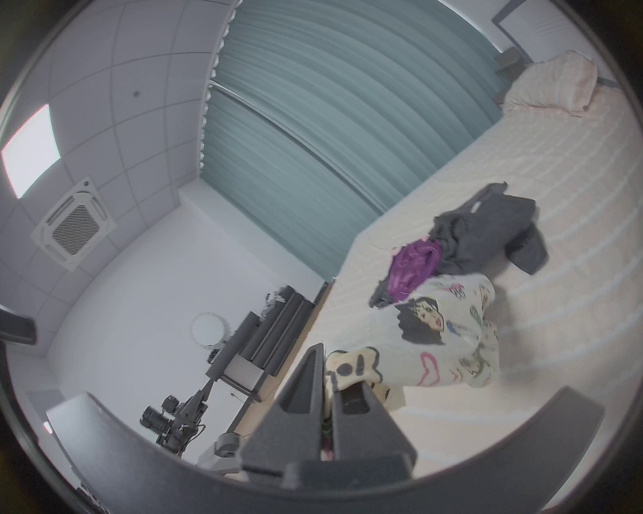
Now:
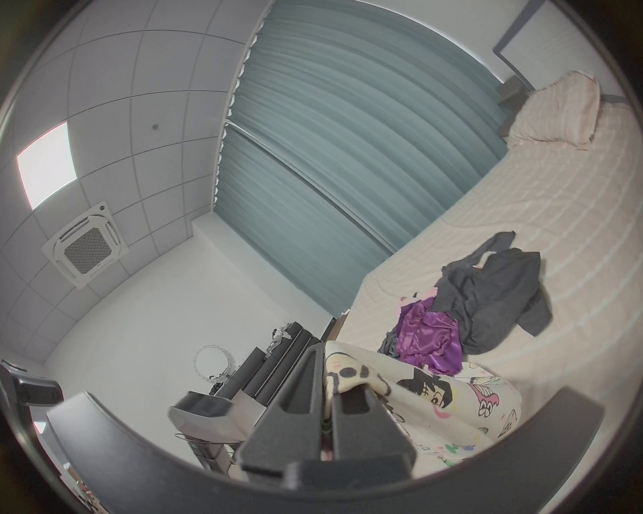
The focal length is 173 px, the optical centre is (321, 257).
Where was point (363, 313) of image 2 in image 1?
[354, 268]
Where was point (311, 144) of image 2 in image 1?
[301, 101]
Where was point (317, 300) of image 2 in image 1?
[309, 263]
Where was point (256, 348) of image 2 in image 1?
[251, 313]
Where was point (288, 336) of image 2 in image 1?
[282, 300]
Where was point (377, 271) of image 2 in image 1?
[368, 230]
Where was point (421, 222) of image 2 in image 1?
[413, 182]
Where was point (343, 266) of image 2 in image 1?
[334, 227]
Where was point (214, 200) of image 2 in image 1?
[200, 166]
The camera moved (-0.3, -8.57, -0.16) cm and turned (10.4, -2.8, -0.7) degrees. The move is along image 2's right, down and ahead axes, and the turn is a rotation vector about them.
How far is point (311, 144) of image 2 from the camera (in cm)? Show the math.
In image 1: (301, 101)
Lens distortion: too large to triangulate
Estimated depth ≈ 146.8 cm
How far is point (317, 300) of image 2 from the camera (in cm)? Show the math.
In image 1: (309, 263)
Lens distortion: small
Without the rotation = (309, 263) rotated by (-10.4, 2.8, 0.7) degrees = (317, 295)
Disparity in y = 295 - 300 = -5 px, too small to triangulate
Estimated depth ≈ 272.0 cm
